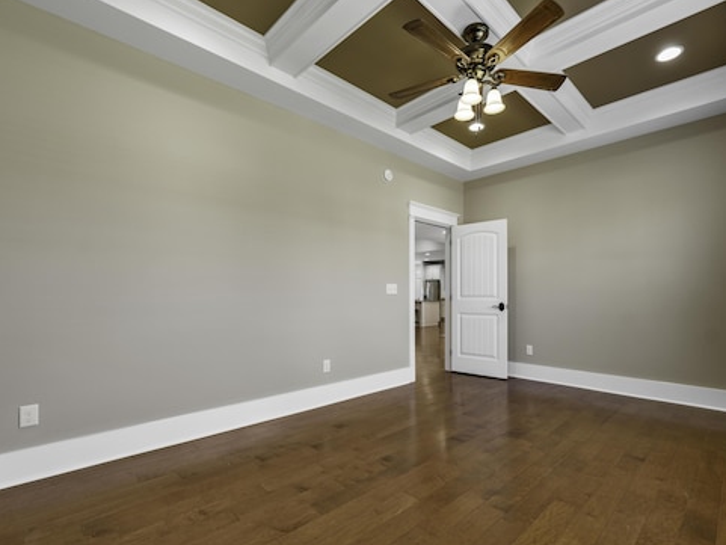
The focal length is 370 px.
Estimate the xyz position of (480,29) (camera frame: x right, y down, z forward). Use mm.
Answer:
(813, -1620, 2491)

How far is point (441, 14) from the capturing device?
2.48m

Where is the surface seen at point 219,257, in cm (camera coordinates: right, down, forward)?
(-108, -10, 306)

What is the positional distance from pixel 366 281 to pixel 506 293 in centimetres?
178

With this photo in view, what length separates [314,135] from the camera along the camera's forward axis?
3708 millimetres

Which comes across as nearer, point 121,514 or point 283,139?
point 121,514

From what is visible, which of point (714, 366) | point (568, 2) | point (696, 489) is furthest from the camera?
point (714, 366)

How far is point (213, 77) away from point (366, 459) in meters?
3.05

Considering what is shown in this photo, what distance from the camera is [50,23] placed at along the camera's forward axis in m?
2.57

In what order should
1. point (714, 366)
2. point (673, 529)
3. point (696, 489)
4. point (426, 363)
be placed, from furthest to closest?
point (426, 363) → point (714, 366) → point (696, 489) → point (673, 529)

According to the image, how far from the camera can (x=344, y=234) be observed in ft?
12.7

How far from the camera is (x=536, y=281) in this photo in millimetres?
4390

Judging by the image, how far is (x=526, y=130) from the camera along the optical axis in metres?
4.15

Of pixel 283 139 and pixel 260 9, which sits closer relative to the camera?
pixel 260 9

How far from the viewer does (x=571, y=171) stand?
163 inches

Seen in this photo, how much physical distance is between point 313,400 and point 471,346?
225 cm

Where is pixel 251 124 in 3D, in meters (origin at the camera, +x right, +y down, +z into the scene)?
(-0.89, -1.22, 3.32)

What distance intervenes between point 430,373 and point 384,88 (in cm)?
342

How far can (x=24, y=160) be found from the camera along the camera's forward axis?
244 cm

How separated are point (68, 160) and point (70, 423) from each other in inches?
62.6

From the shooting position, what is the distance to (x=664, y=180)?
135 inches

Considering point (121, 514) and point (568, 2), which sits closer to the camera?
point (121, 514)

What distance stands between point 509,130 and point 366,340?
2891 mm
